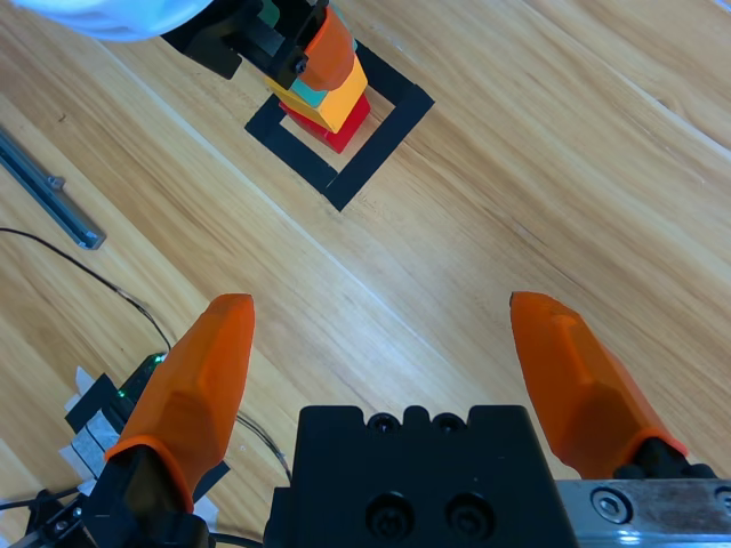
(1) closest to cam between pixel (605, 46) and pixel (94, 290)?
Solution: pixel (605, 46)
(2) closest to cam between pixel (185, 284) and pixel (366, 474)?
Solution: pixel (366, 474)
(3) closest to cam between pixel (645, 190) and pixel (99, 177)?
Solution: pixel (645, 190)
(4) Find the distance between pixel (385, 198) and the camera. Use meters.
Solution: 0.322
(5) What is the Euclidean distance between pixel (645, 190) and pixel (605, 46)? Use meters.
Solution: 0.099
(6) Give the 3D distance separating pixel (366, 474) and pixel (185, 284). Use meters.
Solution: 0.318
